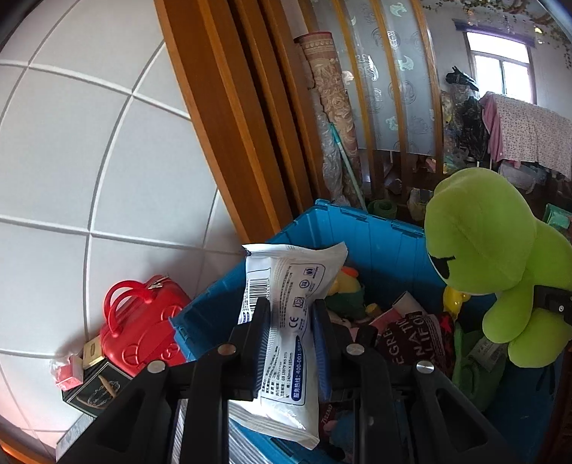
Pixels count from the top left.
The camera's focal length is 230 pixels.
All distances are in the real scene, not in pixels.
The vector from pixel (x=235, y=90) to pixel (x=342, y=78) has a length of 623 mm.
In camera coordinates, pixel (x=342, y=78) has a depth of 928 mm.
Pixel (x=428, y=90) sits 870 mm from the camera.
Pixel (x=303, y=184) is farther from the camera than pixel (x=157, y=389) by 895 mm.
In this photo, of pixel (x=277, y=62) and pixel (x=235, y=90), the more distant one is pixel (x=277, y=62).
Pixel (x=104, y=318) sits 539 mm from the camera.
